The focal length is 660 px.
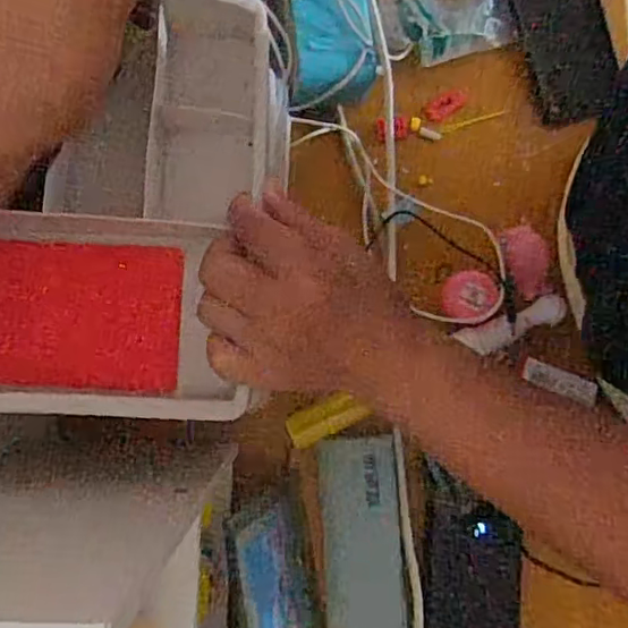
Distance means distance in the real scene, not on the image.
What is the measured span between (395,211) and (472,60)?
0.16 meters

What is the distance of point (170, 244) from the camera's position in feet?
1.21

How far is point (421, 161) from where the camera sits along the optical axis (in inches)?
23.34

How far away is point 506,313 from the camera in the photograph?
0.56 metres

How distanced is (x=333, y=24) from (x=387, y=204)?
15.9 cm

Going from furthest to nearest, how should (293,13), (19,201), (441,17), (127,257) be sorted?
1. (441,17)
2. (293,13)
3. (127,257)
4. (19,201)

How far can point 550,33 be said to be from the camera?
1.946ft

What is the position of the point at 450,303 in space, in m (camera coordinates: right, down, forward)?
(0.114, -0.010, 0.557)

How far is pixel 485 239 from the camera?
1.866 ft

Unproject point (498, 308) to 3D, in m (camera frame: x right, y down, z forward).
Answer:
(0.153, -0.005, 0.557)

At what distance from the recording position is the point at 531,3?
594 mm

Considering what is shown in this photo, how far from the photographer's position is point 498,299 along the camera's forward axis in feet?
1.83

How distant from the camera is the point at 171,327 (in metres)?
0.37

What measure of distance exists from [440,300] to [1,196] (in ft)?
1.17

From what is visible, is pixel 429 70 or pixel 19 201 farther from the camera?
pixel 429 70

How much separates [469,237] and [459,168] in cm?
7.1

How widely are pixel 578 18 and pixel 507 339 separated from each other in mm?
308

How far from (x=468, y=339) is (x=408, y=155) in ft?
0.57

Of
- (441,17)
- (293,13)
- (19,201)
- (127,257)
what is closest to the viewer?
(19,201)

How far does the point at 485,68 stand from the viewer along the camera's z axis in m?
0.59

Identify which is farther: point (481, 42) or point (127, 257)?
point (481, 42)

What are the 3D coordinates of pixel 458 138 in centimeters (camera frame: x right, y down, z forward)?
(13.2, -16.1, 59.7)
